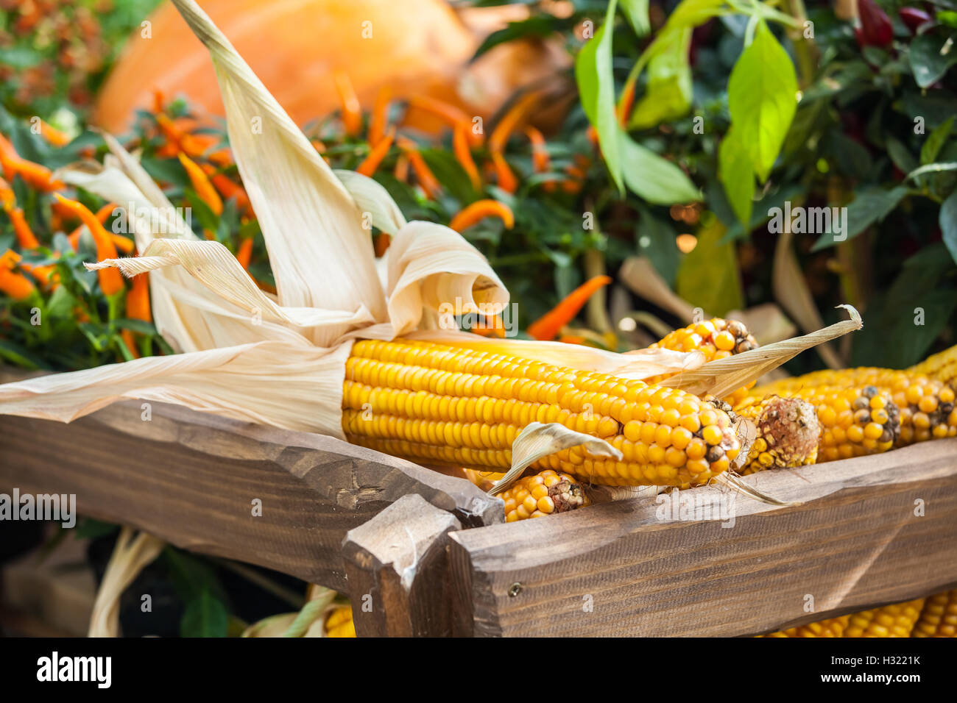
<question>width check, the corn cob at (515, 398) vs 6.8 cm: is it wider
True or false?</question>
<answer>false</answer>
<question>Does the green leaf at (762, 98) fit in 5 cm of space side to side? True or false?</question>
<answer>true</answer>
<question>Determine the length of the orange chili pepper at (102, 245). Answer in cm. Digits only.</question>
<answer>5.6</answer>
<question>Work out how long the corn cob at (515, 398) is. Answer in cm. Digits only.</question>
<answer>16.3</answer>
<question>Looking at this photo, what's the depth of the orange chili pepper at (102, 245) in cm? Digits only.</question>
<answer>59.6</answer>
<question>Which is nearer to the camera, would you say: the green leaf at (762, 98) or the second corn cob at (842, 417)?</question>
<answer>second corn cob</answer>
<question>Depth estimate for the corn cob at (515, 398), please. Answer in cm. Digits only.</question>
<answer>49.7</answer>
